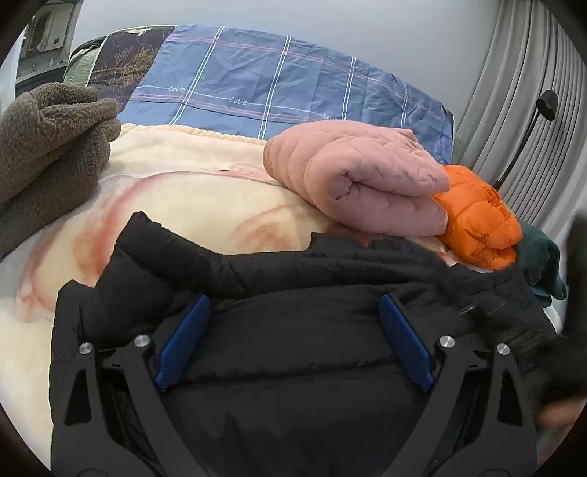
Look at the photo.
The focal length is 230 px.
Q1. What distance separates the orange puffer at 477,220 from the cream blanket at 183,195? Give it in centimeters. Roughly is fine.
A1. 40 cm

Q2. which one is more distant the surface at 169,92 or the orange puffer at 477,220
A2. The surface at 169,92

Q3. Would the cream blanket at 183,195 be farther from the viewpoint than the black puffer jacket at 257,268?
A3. Yes

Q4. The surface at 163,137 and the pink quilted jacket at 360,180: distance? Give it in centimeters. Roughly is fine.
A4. 49 cm

